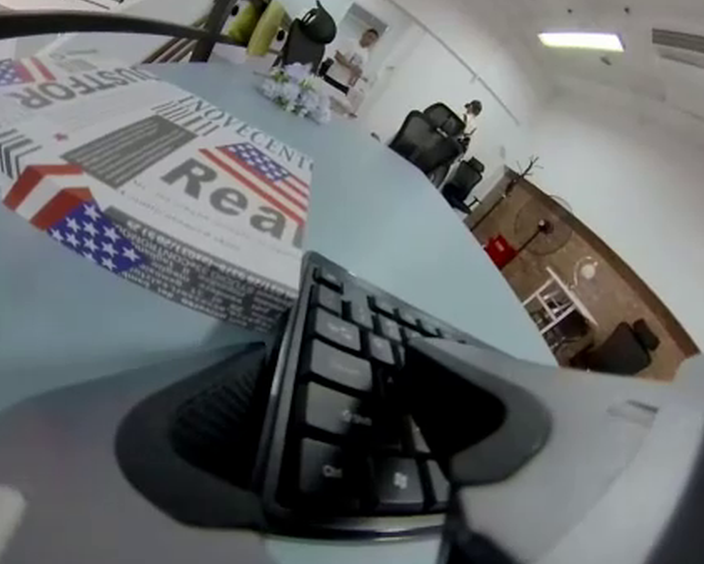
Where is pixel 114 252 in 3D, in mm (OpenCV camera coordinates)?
(-99, -7, 80)

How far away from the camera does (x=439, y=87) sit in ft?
9.181

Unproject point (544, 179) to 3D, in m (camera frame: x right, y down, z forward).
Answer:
(2.788, -1.311, 2.912)

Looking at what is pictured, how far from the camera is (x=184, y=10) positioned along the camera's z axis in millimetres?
1446

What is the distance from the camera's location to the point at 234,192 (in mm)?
123

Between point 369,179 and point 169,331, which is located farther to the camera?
point 369,179

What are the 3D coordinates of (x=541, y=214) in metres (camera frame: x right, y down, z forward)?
(2.616, -0.798, 2.938)

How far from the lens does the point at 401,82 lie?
9.117 ft

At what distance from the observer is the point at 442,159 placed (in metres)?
1.699

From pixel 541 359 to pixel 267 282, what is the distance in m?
0.449

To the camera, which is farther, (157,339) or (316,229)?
(316,229)

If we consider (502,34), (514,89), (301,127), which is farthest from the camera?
(514,89)

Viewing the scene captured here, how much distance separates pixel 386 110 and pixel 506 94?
75.82 inches

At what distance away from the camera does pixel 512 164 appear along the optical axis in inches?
133.60

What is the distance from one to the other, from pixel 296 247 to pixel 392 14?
16.386ft

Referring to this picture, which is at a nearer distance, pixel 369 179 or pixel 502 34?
pixel 369 179

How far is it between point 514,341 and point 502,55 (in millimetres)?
4267

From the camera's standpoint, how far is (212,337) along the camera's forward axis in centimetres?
10.7

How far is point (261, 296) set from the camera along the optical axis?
0.342ft

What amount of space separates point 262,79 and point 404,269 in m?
0.647

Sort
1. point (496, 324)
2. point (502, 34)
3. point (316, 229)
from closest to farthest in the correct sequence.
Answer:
1. point (316, 229)
2. point (496, 324)
3. point (502, 34)

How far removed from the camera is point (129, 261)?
8.4cm

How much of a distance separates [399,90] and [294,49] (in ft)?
9.170
